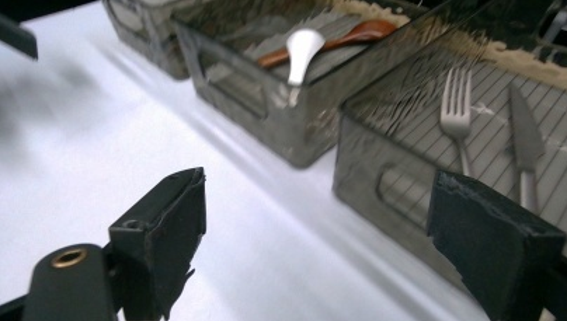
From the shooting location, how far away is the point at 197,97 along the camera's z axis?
0.30 metres

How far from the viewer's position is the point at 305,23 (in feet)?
1.29

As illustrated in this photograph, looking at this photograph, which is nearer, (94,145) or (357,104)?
(357,104)

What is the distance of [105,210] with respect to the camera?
21.7 cm

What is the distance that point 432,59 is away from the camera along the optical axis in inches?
9.09

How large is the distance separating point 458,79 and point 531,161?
0.336 ft

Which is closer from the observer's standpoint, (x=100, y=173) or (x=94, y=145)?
(x=100, y=173)

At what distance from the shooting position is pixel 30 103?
311 millimetres

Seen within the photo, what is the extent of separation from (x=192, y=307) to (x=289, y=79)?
0.713 ft

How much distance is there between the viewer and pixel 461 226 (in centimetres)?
8.1

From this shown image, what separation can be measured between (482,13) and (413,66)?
10.9 cm

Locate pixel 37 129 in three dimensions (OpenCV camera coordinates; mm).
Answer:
(-228, -29, 283)

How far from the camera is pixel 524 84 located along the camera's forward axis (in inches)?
11.40

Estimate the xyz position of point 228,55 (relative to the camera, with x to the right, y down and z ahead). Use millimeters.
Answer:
(-38, -72, 210)

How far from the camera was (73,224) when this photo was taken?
211mm

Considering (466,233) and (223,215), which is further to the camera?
(223,215)

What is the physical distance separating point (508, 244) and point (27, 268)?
24.9cm
